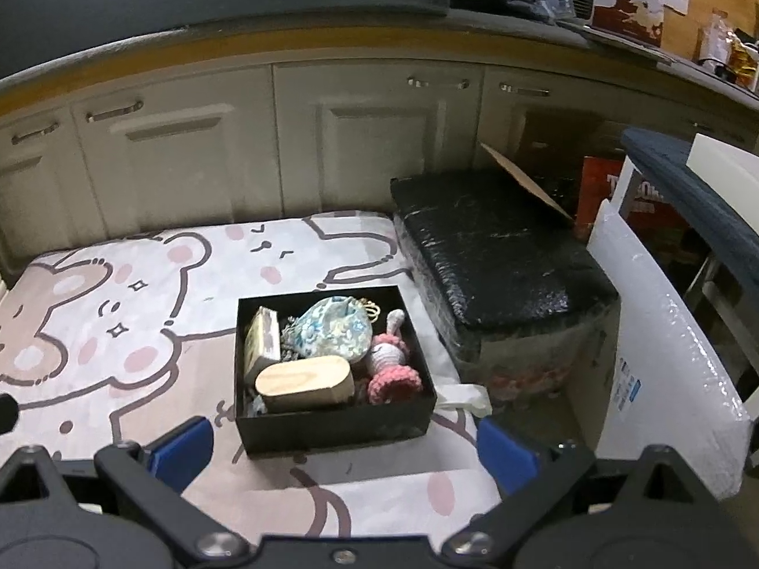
What is the length of the wooden case at pixel (305, 385) at its widest or tallest, whichever is longer? Roughly is fine. Don't use digits. -> Nine centimetres
I'd like to know the width of the wooden case at pixel (305, 385). Roughly is fine. Don't use digits. -> Five centimetres
How much distance lies between the wooden case at pixel (305, 385) and the bear-print rug at pixel (108, 341), point to point? Roughly is fine. Don't use digits. -> Thirty-four centimetres
nearer the camera? the wooden case at pixel (305, 385) or the bear-print rug at pixel (108, 341) -> The wooden case
